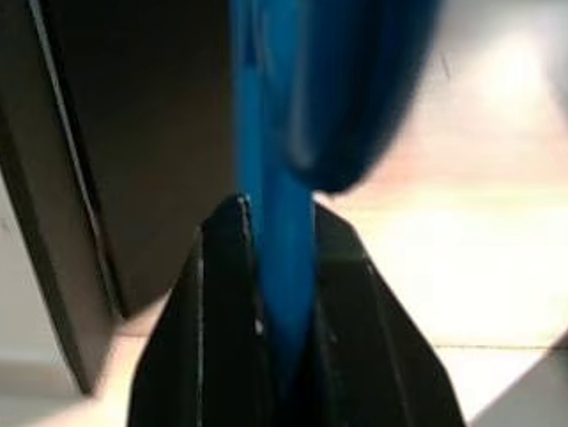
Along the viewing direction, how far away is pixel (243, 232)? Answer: Pixel (243, 232) sits about 8.5 cm away.
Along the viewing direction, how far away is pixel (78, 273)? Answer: Pixel (78, 273) sits about 110.4 cm away.
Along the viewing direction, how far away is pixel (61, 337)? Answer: Pixel (61, 337) sits about 108.1 cm away.
